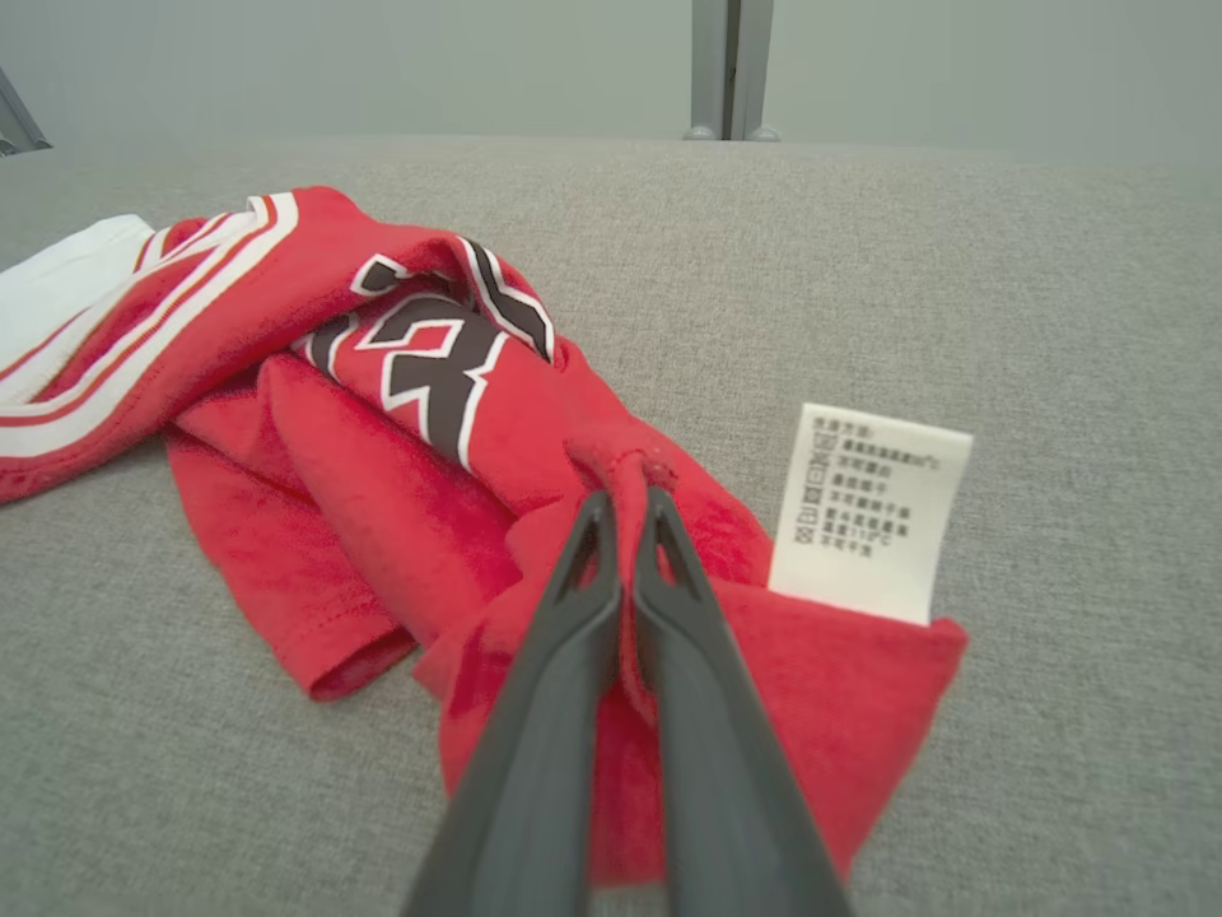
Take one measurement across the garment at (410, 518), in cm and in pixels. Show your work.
Physical span ≈ 12.0 cm
Endpoints: (331, 697), (519, 275)
Span in the image = sqrt((519 - 331)^2 + (697 - 275)^2) = 462 px
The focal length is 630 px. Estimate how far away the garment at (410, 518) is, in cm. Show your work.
Distance from the camera = focal length * physical span / span in the image = 630 * 12.0 / 462 = 16.4 cm
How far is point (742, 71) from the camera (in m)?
0.658
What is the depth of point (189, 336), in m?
0.190
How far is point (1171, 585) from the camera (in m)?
0.155
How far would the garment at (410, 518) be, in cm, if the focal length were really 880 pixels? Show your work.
Distance from the camera = focal length * physical span / span in the image = 880 * 12.0 / 462 = 22.9 cm
